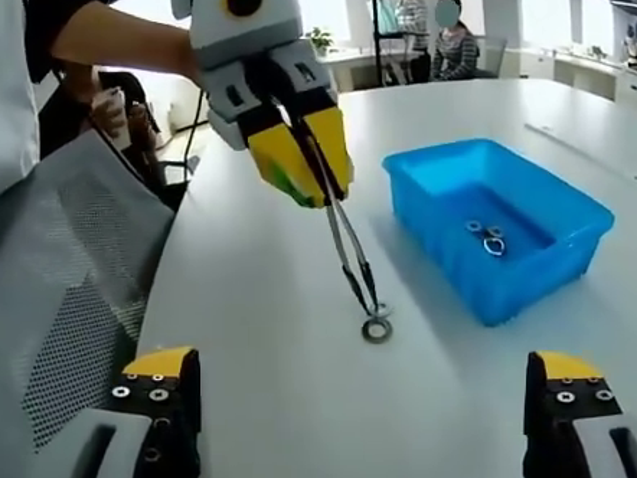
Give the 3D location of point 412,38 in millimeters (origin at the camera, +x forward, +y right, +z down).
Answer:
(1888, 675, -1549)

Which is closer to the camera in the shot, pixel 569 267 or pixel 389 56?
pixel 569 267

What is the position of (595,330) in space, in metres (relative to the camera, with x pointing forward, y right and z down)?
(0.129, 0.175, 0.065)

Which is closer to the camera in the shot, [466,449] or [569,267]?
[466,449]

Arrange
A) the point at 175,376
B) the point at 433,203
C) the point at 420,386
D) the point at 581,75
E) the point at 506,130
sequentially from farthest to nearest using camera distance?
1. the point at 581,75
2. the point at 506,130
3. the point at 433,203
4. the point at 420,386
5. the point at 175,376

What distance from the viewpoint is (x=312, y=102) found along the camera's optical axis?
0.154 meters

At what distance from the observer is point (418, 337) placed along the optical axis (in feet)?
0.563

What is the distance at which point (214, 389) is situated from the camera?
0.167m

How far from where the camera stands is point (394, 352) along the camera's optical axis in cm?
16.8

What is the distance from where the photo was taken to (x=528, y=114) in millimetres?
469

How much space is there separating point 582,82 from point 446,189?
3.268 meters

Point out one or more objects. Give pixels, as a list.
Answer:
- thin metal tweezers (346, 232)

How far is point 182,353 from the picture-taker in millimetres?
111

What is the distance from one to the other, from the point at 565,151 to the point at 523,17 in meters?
4.673

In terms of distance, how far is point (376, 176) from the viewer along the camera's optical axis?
0.348 m

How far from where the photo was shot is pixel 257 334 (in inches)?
7.81

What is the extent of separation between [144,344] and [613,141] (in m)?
0.715

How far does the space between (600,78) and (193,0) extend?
3.415 metres
